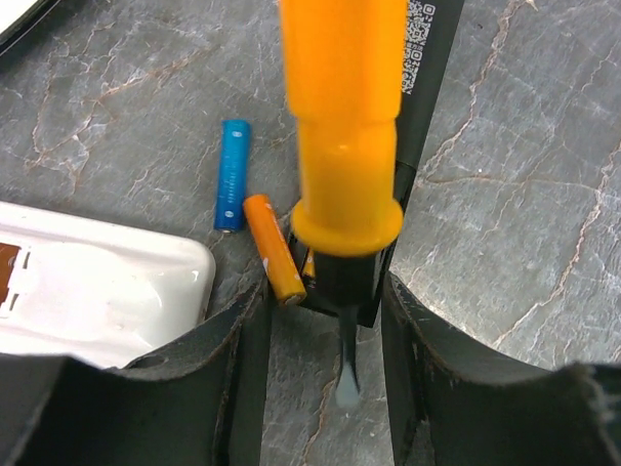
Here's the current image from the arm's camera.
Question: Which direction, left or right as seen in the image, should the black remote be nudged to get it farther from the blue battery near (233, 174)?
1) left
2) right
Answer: 2) right

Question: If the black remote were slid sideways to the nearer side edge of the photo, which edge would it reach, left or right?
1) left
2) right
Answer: 2) right

